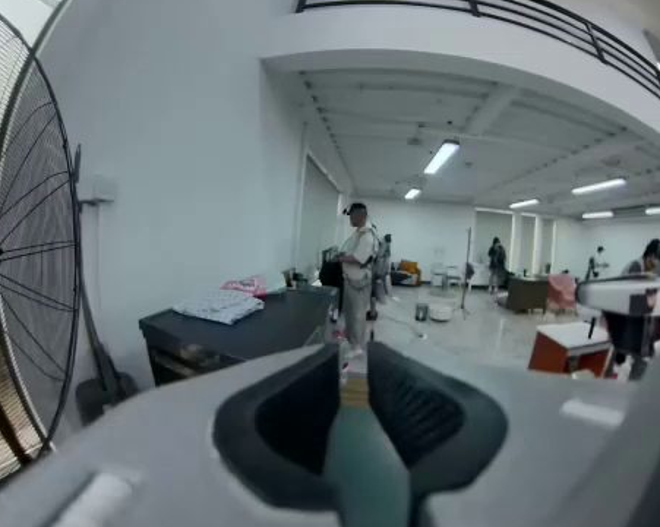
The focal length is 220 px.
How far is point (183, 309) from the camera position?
2.052 ft

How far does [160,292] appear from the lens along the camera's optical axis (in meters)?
0.84

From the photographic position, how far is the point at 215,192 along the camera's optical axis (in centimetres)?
109.1

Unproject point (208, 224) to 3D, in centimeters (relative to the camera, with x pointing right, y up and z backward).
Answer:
(-64.8, 19.3, -108.3)

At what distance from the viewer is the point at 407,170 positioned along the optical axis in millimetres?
3835

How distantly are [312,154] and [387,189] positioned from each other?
2.33 meters

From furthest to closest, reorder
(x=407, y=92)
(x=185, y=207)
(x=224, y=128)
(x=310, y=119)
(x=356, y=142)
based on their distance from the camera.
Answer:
(x=356, y=142), (x=310, y=119), (x=407, y=92), (x=224, y=128), (x=185, y=207)

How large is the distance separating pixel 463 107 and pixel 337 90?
4.275 feet

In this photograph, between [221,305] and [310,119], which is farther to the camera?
[310,119]

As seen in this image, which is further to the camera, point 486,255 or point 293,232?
point 486,255

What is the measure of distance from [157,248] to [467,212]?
5.25 m

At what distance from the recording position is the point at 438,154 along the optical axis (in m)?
2.26

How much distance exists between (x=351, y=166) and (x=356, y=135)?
1.35m

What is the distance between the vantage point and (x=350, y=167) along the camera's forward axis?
4.13 meters

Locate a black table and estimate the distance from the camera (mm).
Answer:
[236,327], 602 mm

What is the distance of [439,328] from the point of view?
2987mm

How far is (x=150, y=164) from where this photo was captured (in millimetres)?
675

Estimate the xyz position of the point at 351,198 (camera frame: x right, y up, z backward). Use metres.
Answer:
(0.512, 1.531, -4.983)
